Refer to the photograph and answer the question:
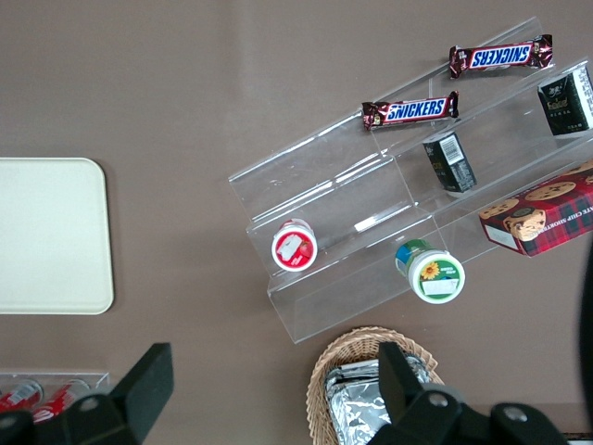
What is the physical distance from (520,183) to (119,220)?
621 mm

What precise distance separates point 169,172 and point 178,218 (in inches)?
2.85

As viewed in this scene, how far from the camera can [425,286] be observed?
0.347 metres

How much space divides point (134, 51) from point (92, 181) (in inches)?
8.16

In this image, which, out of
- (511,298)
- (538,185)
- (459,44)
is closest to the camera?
(538,185)

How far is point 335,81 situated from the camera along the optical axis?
547mm

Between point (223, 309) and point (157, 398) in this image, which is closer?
point (157, 398)

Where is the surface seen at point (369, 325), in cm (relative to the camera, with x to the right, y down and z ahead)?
(11.1, 17.7, 61.1)

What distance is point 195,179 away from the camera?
57.3cm

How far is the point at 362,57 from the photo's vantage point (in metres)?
0.541

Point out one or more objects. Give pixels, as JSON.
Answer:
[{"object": "tray", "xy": [46, 233]}]

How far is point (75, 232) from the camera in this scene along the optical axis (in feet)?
1.953

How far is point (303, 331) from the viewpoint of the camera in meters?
0.508

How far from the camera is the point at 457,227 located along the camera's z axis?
48.0 cm

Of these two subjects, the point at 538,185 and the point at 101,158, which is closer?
the point at 538,185

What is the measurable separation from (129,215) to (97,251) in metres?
0.081

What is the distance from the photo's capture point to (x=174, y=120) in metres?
0.560

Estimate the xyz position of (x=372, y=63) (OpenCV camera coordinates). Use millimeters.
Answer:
(103, -230, 542)
